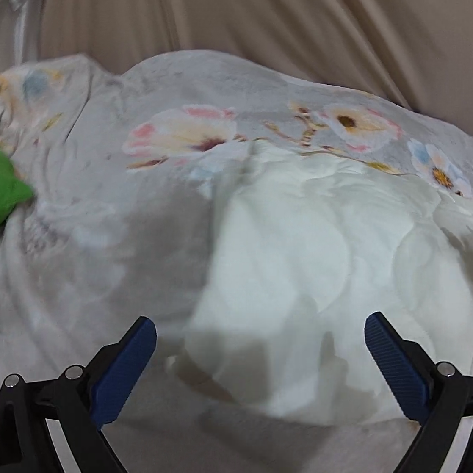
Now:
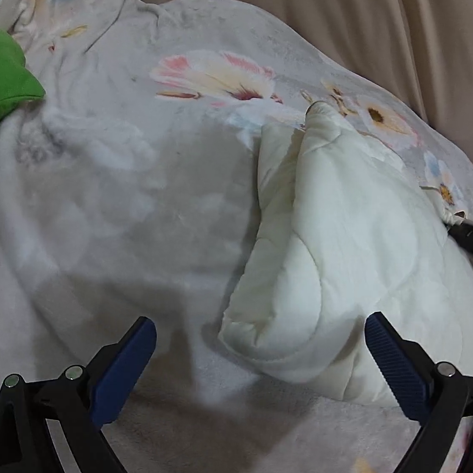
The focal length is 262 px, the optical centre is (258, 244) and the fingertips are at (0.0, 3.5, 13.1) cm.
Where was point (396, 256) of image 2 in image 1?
[319, 280]
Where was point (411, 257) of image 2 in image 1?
[340, 275]
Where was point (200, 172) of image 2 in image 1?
[163, 234]
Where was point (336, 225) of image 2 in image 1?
[242, 267]
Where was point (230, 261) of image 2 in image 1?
[188, 308]
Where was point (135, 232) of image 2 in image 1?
[113, 296]
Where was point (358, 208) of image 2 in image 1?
[269, 244]
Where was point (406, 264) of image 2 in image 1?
[333, 285]
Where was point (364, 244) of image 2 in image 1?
[276, 277]
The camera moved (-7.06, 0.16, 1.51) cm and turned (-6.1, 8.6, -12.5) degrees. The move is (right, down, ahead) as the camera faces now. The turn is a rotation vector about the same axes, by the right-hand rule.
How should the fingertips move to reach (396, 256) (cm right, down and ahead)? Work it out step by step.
Match in image 1: (319, 280)
Lens distortion: too large to triangulate
Depth ≈ 13.6 cm
Right of the camera ≈ 8.0 cm
Down from the camera ≈ 0.7 cm
Offset = (right, down, depth) − fingertips = (8.0, 0.7, 13.6) − (0.0, 3.5, 13.1) = (8.0, -2.8, 0.5) cm
Between the fingers? no
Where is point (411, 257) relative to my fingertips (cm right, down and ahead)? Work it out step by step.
Match in image 1: (340, 275)
Lens distortion: too large to triangulate
Depth ≈ 14.0 cm
Right of the camera ≈ 9.3 cm
Down from the camera ≈ 0.8 cm
Offset = (right, down, depth) − fingertips = (9.3, 0.8, 14.0) − (0.0, 3.5, 13.1) = (9.3, -2.7, 0.9) cm
Between the fingers? no
